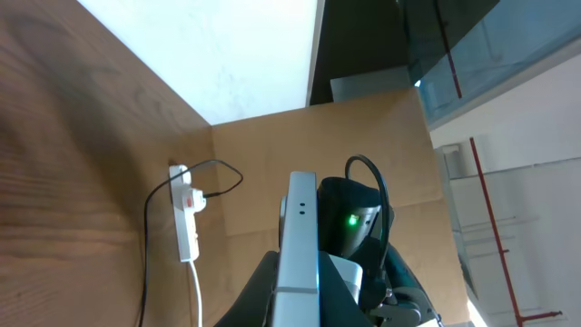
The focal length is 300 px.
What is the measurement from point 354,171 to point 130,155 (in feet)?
2.387

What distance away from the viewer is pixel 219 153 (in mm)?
1074

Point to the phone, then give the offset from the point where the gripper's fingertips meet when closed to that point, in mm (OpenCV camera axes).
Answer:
[301,213], offset (4, -17, 4)

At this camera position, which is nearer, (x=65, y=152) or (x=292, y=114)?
(x=65, y=152)

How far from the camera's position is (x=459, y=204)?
10.166ft

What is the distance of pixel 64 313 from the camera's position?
30.8 centimetres

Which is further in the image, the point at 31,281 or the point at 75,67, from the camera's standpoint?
the point at 75,67

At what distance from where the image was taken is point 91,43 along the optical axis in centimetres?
43.5

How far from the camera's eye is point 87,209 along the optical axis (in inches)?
14.52

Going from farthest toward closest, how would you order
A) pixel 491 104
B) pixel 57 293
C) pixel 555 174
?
pixel 555 174
pixel 491 104
pixel 57 293

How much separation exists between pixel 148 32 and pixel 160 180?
27.7 centimetres

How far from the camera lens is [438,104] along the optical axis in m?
2.930

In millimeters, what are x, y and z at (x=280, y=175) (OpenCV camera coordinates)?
(-40, 42, 1049)

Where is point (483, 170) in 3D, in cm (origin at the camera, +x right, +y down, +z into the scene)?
(198.7, 6.7, 304.9)

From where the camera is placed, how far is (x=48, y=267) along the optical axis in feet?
0.979

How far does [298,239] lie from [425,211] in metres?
1.036

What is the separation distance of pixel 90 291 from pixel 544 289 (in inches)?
151.38

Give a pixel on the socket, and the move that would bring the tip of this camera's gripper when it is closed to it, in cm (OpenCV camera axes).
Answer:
[186,222], offset (-22.5, 9.3, 53.5)

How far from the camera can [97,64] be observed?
1.452ft
